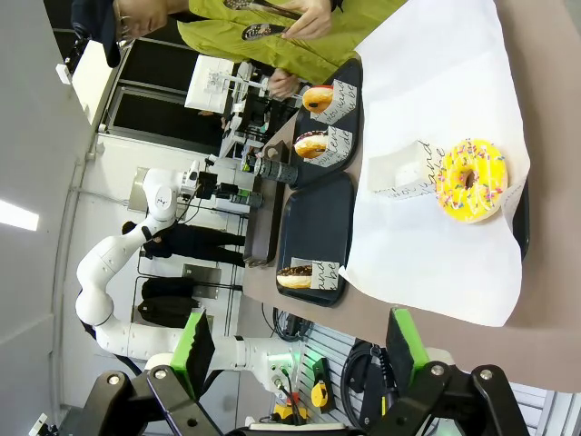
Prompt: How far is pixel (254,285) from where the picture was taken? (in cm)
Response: 96.8

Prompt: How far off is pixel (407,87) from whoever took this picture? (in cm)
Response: 40.9

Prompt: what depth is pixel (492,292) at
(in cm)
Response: 25.8

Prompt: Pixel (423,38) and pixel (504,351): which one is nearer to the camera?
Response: pixel (504,351)

